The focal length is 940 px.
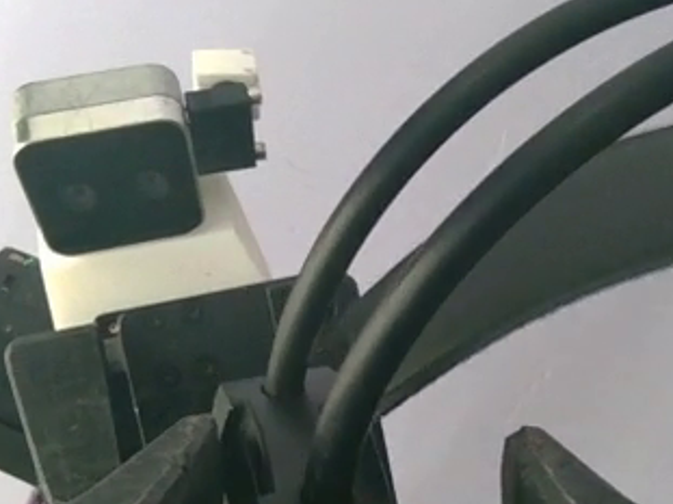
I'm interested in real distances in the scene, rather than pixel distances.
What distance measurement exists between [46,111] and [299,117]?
454 mm

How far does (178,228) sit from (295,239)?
0.438 m

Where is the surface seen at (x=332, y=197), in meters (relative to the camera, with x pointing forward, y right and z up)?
(0.686, -0.002, 0.038)

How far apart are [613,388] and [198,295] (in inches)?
21.88

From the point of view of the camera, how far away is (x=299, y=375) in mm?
141

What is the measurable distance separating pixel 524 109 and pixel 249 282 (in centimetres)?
47.4

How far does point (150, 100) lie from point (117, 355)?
0.202ft

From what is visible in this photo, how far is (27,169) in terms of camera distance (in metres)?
0.224

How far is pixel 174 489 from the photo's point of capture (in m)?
0.112

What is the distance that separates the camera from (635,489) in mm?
740

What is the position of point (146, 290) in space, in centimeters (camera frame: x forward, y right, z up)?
(24.8, -5.0, -1.1)

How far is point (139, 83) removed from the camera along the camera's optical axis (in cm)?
23.2

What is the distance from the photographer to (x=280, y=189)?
0.682 meters

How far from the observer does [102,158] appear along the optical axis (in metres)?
0.227

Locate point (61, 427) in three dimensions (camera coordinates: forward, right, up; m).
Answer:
(0.220, -0.064, -0.041)

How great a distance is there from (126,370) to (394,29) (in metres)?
0.486

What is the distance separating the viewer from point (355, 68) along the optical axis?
671 millimetres

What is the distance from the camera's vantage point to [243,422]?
0.141 meters
